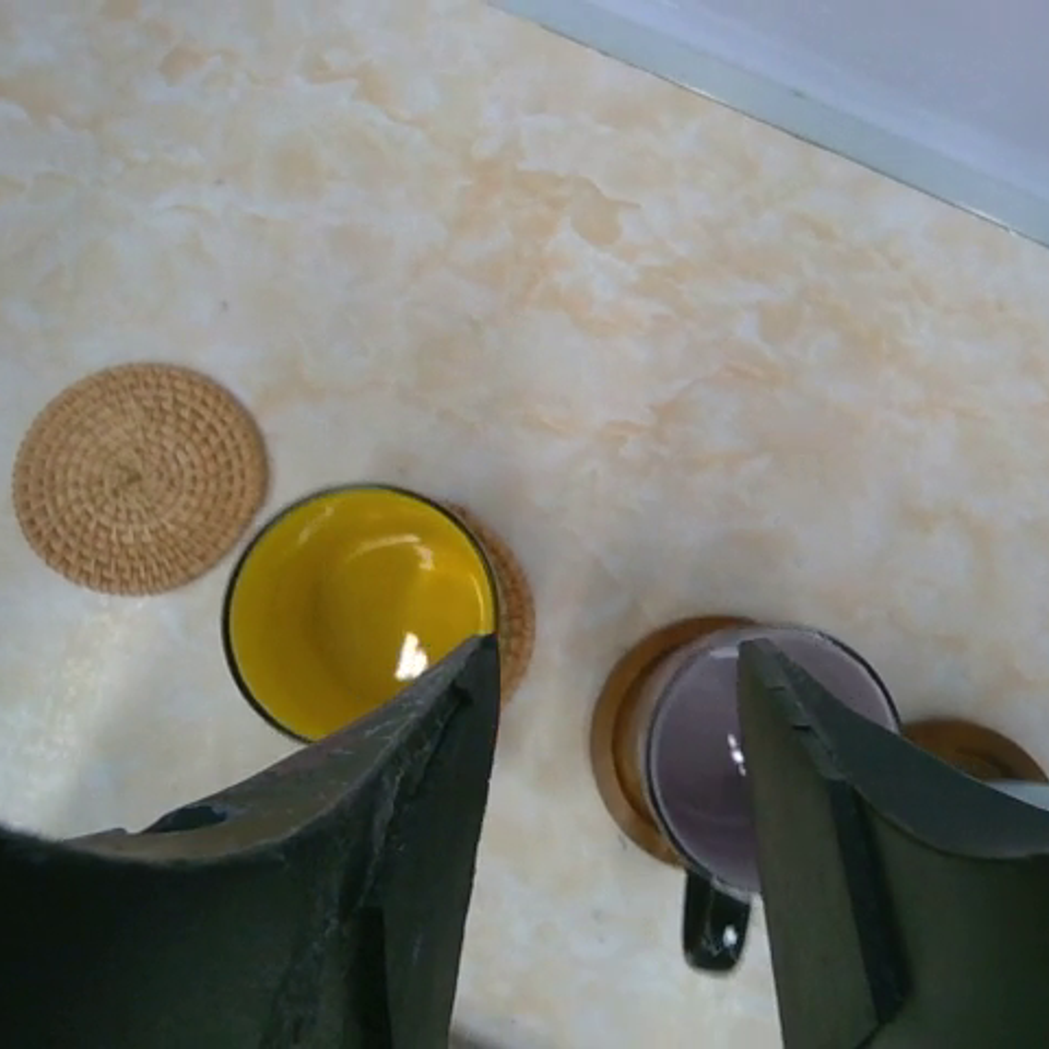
Set the gripper width for the wooden coaster seen at [143, 464]: how wide is it, in meters? Answer: 0.100 m
How far is it from the yellow cup seen at [361, 584] over to the wooden coaster seen at [143, 464], in meters? Answer: 0.107 m
How far into the scene is the yellow cup seen at [361, 584], counting from the camera, in meters? Answer: 0.354 m
